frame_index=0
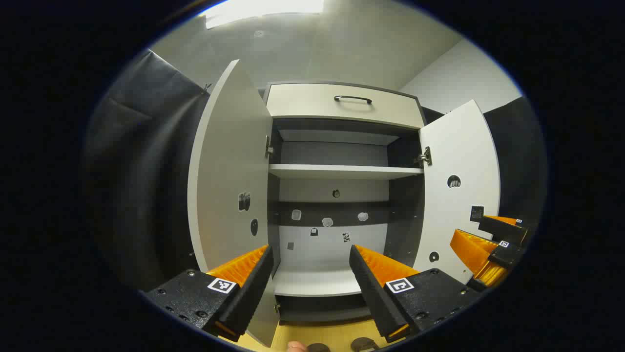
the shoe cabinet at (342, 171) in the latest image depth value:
0.422 m
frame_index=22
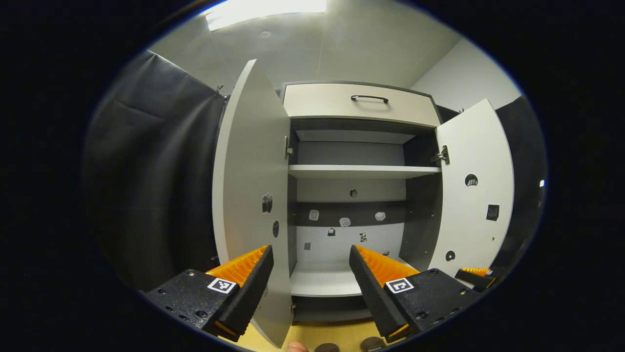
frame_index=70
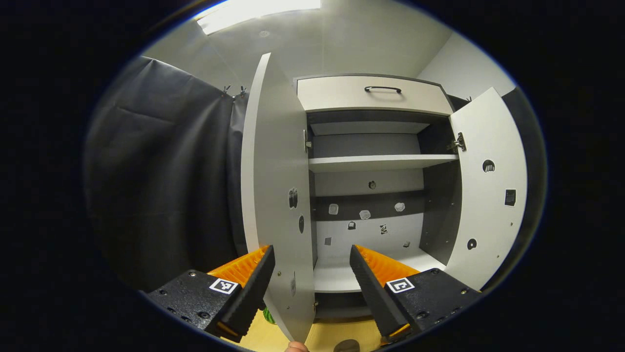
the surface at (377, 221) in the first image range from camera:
0.658 m
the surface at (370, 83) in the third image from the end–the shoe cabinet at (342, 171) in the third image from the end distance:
1.544 m
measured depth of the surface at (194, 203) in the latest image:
0.493 m
